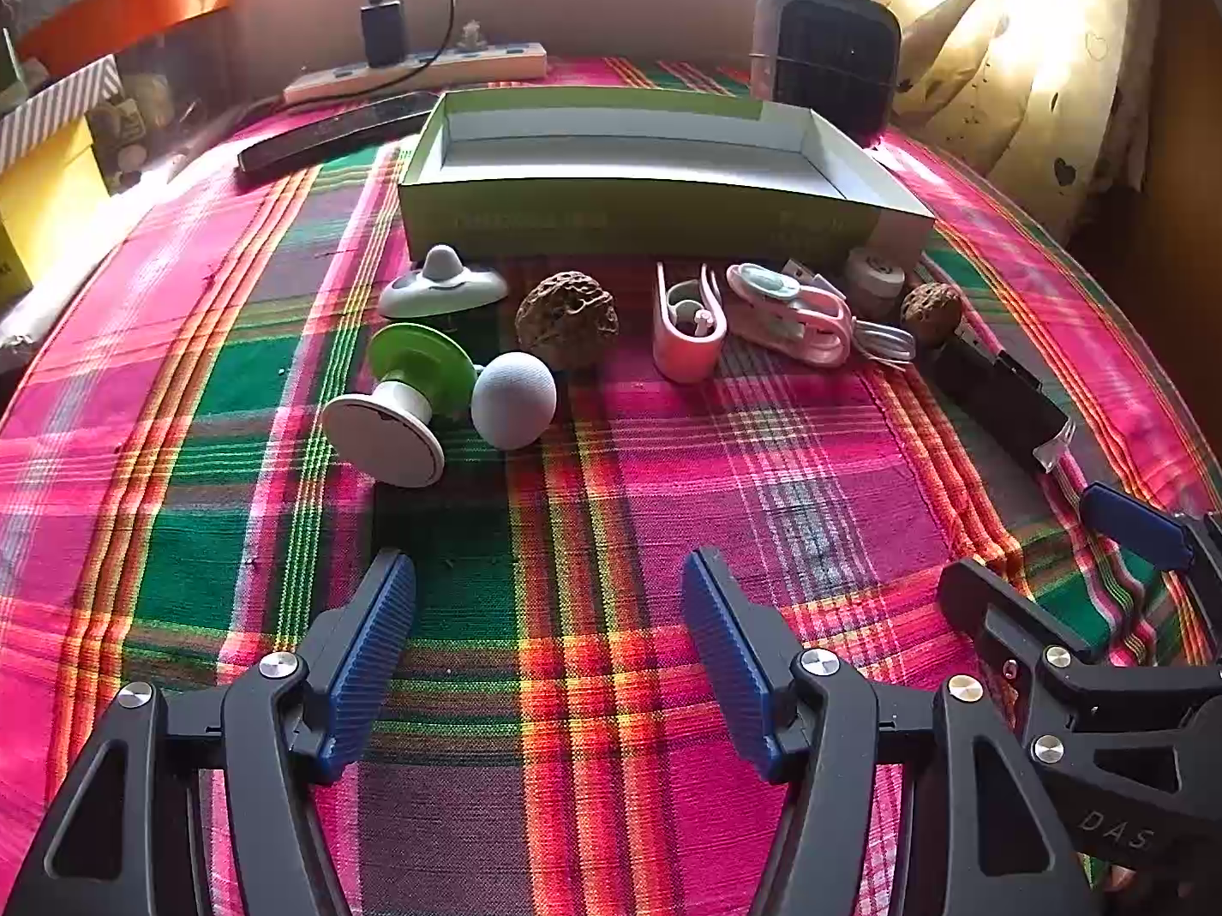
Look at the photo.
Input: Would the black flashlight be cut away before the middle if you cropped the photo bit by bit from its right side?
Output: yes
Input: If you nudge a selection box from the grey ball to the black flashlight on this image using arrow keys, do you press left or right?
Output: right
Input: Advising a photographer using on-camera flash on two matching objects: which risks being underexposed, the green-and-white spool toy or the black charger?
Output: the black charger
